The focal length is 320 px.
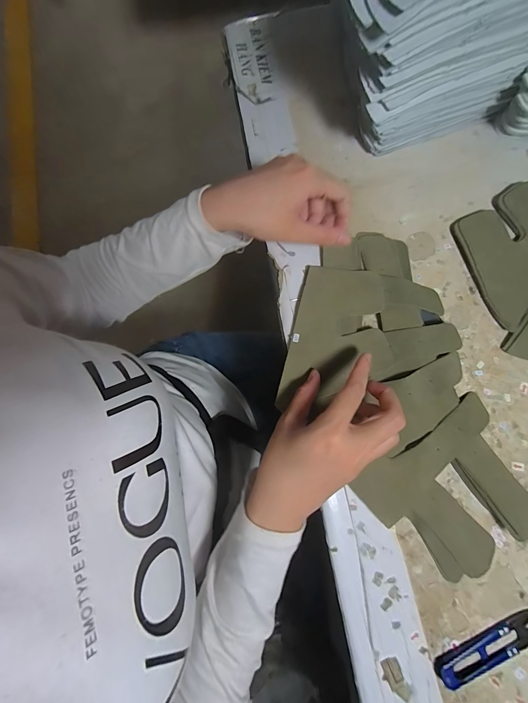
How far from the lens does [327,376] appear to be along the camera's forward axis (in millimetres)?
298

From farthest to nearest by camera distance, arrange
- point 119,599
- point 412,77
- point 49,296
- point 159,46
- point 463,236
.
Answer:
point 159,46 → point 463,236 → point 49,296 → point 412,77 → point 119,599

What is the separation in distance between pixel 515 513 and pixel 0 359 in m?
0.388

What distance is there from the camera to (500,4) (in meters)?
0.168

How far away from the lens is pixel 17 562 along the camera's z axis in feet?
0.504

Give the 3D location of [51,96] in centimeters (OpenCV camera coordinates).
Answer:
(-99.2, -122.2, 142.3)

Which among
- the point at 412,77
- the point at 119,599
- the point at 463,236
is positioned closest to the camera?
the point at 119,599

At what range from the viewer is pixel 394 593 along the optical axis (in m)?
0.297

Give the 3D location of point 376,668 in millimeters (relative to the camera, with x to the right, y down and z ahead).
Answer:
(98, 260, 296)

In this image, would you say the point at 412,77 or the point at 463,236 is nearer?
the point at 412,77

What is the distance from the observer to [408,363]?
11.71 inches

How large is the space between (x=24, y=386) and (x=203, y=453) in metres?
0.184

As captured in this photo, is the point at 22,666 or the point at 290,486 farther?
the point at 290,486

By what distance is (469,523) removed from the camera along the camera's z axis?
291 millimetres

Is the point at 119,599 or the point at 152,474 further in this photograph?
the point at 152,474

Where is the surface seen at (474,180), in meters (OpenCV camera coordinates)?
(0.235, -0.193, 0.309)

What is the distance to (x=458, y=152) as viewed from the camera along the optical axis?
0.311m

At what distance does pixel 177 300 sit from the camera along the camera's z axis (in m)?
1.160

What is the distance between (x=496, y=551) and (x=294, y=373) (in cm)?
23.7

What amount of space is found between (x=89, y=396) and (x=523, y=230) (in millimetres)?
414

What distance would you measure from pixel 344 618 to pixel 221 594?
115 mm

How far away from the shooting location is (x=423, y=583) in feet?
0.971

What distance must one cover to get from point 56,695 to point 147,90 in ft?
6.364
